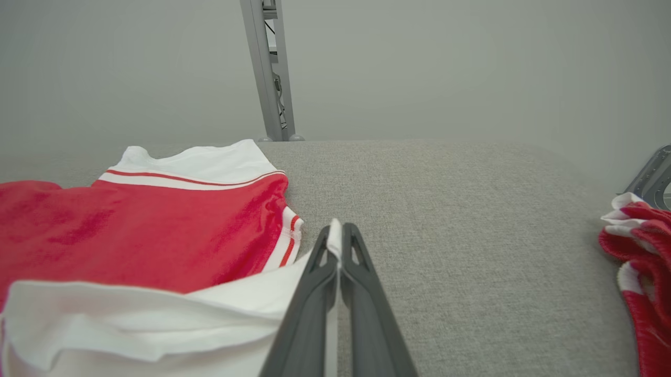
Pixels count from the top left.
**Question:** How far is the post at pixel column 269, row 67 from me, looking through this camera, in centimetres?
**Answer:** 50.5 cm

**Question:** Estimate depth: point column 552, row 300. (in centimetres)
**Answer:** 15.1 cm

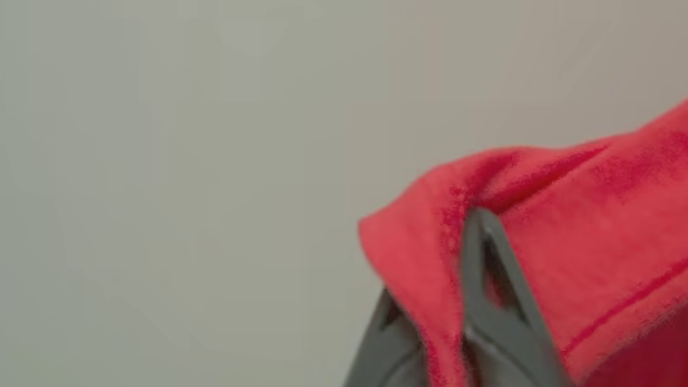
**Question:** How far is point column 4, row 39 from me, looking through this camera, in centimetres?
**Answer:** 34.5 cm

**Question:** Estimate depth: point column 295, row 5. (in centimetres)
**Answer:** 34.4 cm

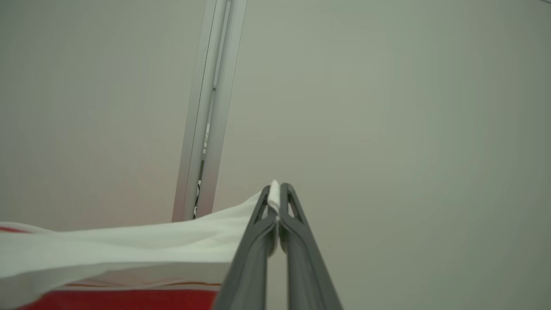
**Question:** How far is point column 506, row 245 from me, looking through this camera, in centimetres?
**Answer:** 38.4 cm

**Question:** Estimate depth: point column 168, row 218. (in centimetres)
**Answer:** 39.9 cm

